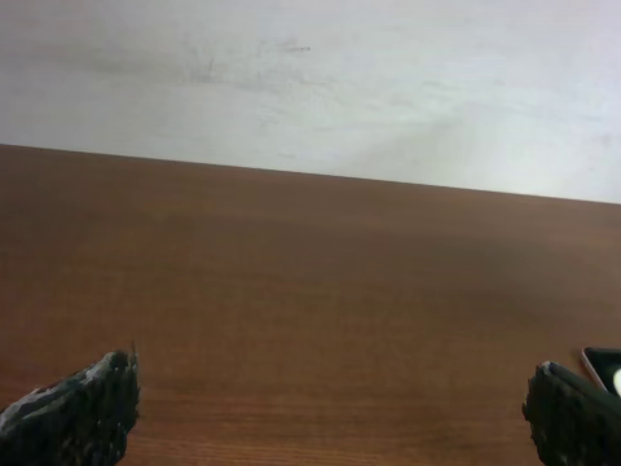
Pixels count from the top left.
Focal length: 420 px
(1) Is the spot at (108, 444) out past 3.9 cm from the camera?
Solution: yes
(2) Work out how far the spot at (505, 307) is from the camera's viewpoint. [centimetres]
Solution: 39.5 cm
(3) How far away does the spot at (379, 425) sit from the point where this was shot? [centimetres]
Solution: 28.1 cm
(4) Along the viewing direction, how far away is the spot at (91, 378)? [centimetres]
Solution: 8.3 cm
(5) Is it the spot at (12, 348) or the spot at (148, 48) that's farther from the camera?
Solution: the spot at (148, 48)
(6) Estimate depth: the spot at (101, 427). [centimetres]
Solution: 8.5 cm
